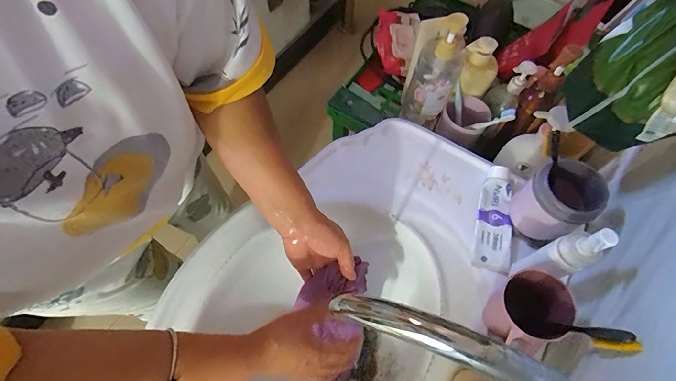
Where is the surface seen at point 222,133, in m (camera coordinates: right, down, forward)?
(-0.130, -0.064, 0.391)

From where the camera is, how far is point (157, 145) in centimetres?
30.5

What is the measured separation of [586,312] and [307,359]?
0.342 metres

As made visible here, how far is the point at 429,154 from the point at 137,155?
0.450 meters

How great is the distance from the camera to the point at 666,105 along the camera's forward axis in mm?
346

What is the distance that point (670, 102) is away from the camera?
34.4cm

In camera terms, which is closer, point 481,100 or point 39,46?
point 39,46

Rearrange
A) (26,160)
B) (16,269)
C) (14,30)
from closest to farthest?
(14,30), (26,160), (16,269)

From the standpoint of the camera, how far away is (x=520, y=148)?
1.961 ft

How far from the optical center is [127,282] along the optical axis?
0.567 m

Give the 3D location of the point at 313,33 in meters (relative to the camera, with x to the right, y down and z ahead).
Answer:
(-0.115, -0.732, 1.629)

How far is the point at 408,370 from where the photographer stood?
49.2 cm

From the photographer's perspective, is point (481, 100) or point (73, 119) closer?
point (73, 119)

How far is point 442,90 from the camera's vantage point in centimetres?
61.9

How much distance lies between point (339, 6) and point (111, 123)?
1645 millimetres

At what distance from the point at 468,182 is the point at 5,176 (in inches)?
21.87

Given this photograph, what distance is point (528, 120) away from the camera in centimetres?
66.2

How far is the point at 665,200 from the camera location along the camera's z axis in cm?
42.0

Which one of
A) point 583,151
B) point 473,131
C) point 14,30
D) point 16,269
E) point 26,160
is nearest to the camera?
point 14,30

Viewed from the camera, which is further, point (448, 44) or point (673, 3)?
point (448, 44)

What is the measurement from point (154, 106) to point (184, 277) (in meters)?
0.315

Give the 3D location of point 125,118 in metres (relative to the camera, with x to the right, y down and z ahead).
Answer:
(-0.158, -0.053, 0.259)

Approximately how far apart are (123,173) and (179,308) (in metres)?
0.286
